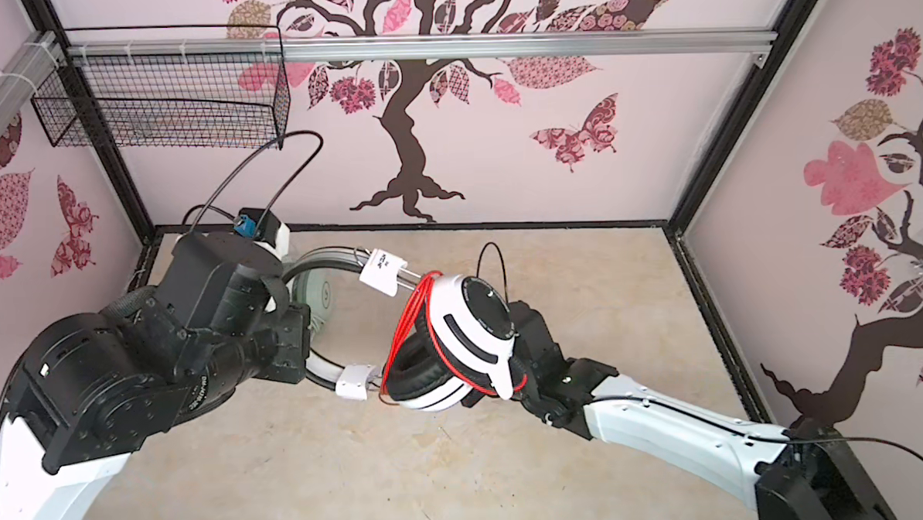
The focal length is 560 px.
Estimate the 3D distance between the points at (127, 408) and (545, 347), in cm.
47.5
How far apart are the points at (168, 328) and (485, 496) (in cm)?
65.7
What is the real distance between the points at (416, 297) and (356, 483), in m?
0.51
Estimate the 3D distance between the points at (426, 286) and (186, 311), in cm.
20.9
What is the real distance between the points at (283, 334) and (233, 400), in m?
0.07
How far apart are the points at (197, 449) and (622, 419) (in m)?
0.67
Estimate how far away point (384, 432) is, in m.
0.94
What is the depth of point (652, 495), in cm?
85.9
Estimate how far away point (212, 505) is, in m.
0.86
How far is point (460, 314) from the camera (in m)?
0.47
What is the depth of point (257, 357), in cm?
45.0
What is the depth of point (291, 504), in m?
0.87
